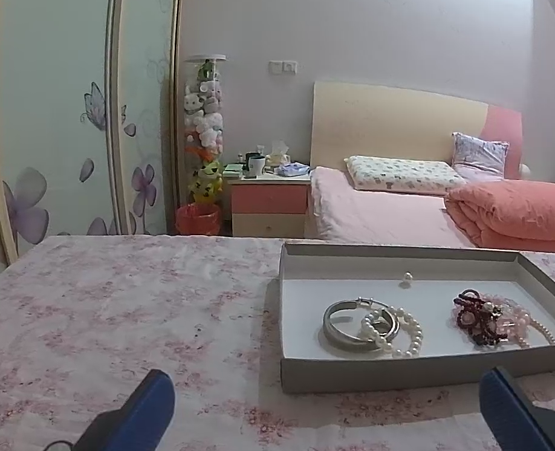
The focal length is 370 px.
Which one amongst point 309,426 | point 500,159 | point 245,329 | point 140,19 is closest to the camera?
point 309,426

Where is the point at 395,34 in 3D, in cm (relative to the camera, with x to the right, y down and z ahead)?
(70.8, -125.9, 208.7)

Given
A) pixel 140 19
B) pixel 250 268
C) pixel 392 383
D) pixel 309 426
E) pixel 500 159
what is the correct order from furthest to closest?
pixel 500 159, pixel 140 19, pixel 250 268, pixel 392 383, pixel 309 426

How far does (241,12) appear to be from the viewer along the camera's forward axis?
2.082 metres

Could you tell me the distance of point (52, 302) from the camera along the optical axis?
36.9cm

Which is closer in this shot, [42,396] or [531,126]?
[42,396]

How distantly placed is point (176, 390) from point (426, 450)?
7.48 inches

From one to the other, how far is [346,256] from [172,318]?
215 millimetres

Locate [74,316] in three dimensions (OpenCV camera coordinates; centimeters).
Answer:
(-22.1, 8.9, 34.7)

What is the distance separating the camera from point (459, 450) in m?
0.196

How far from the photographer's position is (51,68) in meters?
0.990

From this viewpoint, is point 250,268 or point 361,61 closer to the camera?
point 250,268

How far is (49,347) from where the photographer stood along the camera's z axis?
0.974 ft

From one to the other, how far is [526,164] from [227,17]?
233.7 cm

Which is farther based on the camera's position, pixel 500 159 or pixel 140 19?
pixel 500 159

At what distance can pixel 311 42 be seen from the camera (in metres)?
2.135

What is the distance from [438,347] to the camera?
30.4 cm

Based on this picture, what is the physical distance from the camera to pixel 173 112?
2.255 meters

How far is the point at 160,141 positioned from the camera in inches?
82.92

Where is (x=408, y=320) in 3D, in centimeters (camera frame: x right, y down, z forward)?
(12.6, 9.0, 33.3)

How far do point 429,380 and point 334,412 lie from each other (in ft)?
0.264

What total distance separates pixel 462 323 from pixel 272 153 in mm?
2015

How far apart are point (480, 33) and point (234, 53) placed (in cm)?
165.2
